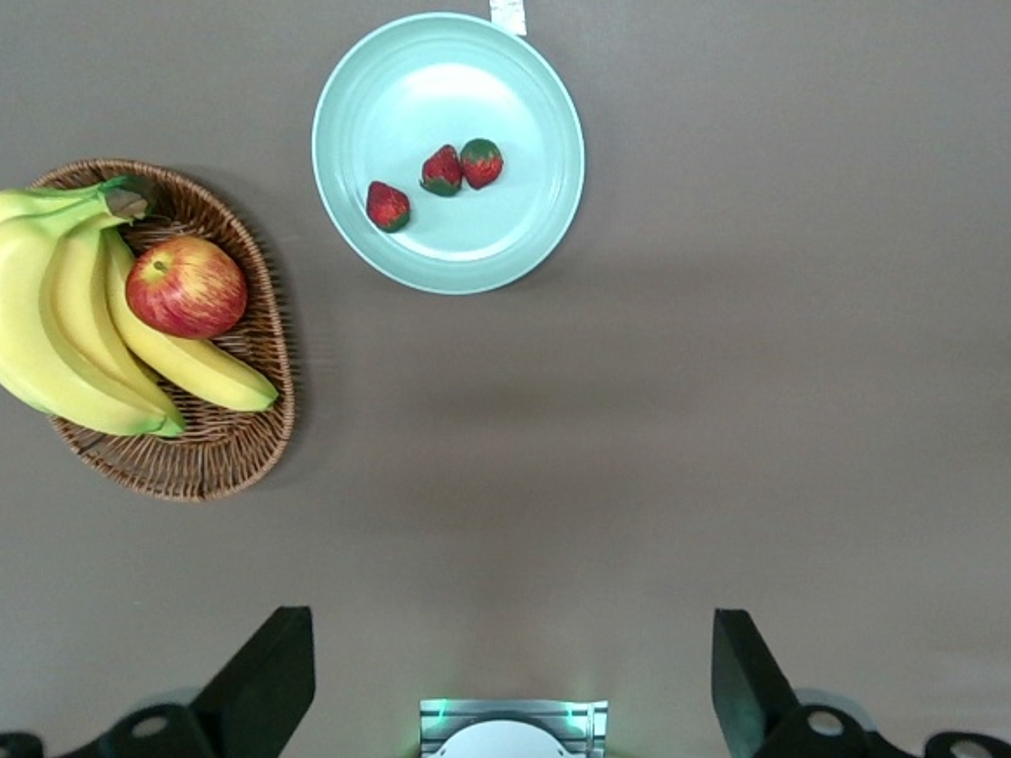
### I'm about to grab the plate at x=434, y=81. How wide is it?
197 mm

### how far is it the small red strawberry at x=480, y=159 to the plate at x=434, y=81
67 mm

